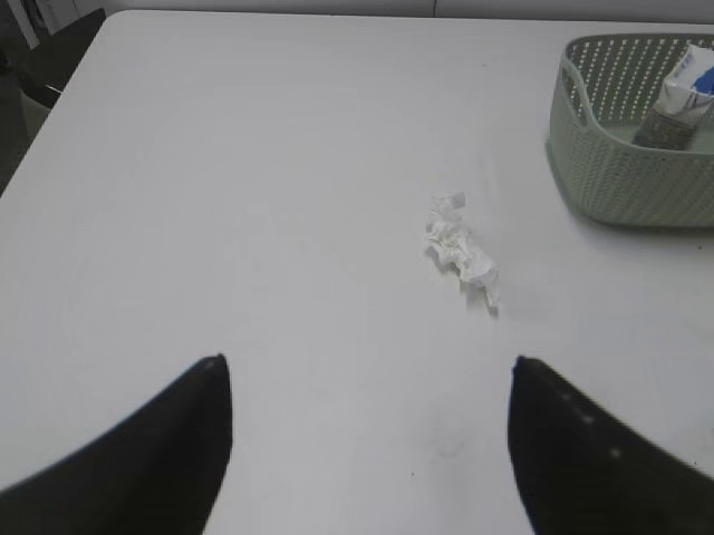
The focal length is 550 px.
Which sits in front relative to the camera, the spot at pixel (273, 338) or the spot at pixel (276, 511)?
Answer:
Of the spot at pixel (273, 338) and the spot at pixel (276, 511), the camera is closer to the spot at pixel (276, 511).
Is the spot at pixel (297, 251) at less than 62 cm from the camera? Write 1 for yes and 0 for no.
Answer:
1
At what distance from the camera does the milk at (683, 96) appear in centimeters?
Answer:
As far as I can tell, the milk at (683, 96) is 39.7 cm from the camera.
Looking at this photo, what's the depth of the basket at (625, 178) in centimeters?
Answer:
As far as I can tell, the basket at (625, 178) is 40.1 cm from the camera.
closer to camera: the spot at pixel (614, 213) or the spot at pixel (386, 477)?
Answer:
For the spot at pixel (614, 213) versus the spot at pixel (386, 477), closer to the camera is the spot at pixel (386, 477).
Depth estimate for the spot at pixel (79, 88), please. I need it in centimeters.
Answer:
The camera is separated from the spot at pixel (79, 88) by 55.7 cm.
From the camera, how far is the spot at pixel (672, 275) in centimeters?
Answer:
From the viewpoint of this photo, the spot at pixel (672, 275) is 42.6 cm away.
